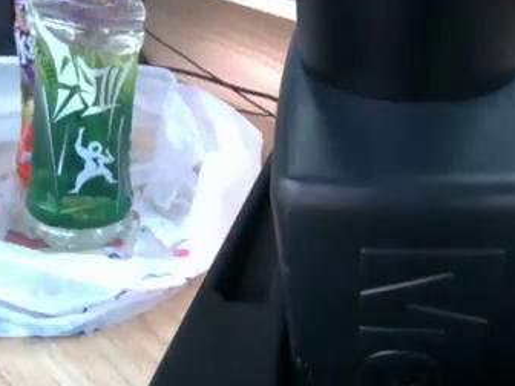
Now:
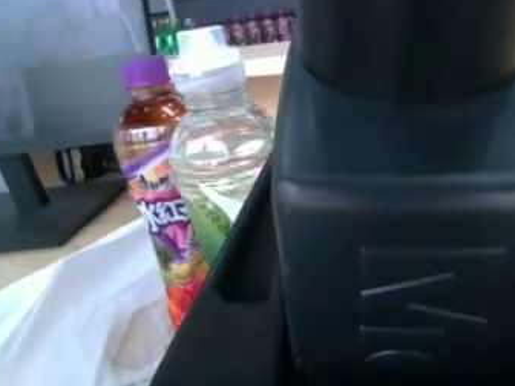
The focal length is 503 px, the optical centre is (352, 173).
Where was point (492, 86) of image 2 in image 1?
on the gripper
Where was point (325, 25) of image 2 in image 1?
on the gripper
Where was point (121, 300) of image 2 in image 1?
out of view
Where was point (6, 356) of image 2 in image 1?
out of view
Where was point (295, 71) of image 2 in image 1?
on the gripper
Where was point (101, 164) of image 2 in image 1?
hidden
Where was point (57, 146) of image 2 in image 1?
out of view
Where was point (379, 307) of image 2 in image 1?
on the gripper
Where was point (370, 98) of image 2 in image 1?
on the gripper
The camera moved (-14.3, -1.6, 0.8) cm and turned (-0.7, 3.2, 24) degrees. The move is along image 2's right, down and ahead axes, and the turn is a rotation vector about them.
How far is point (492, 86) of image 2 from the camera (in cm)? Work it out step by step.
Same point in image 1: it moves with the camera, so can't triangulate
Depth by eye ≈ 6.6 cm
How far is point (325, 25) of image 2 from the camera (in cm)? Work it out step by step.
Same point in image 1: it moves with the camera, so can't triangulate
Depth by eye ≈ 6.5 cm
